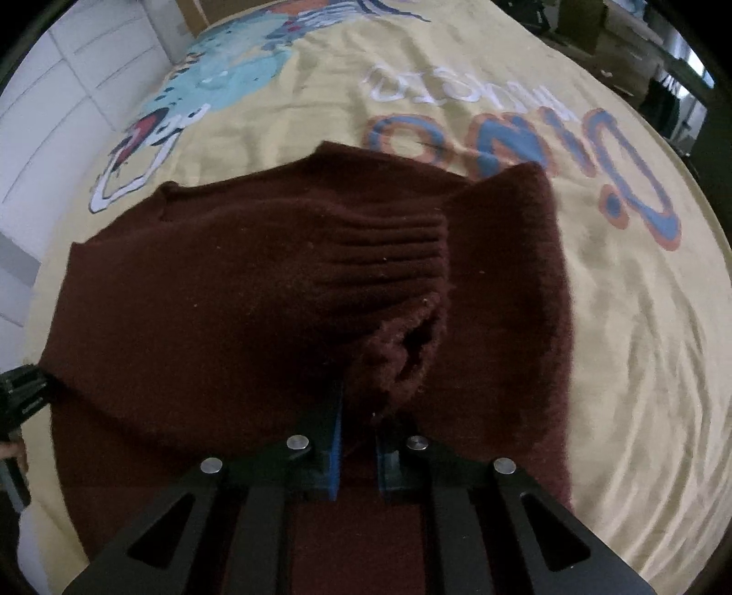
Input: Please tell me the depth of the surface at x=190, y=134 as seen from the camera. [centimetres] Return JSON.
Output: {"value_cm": 29.1}
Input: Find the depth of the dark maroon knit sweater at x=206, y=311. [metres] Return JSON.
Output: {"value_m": 0.144}
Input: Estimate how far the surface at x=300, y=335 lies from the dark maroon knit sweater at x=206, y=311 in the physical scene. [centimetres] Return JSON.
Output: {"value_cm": 6.2}
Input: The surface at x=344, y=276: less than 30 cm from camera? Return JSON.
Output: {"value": true}
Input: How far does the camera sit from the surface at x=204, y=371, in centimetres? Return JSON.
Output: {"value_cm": 13.4}
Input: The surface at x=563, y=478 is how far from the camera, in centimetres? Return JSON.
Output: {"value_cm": 9.9}
